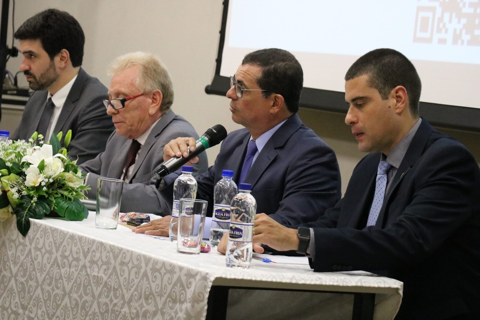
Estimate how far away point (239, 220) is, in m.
3.912
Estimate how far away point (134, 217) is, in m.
4.383
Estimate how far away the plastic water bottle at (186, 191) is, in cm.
452.9
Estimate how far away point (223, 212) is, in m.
4.204
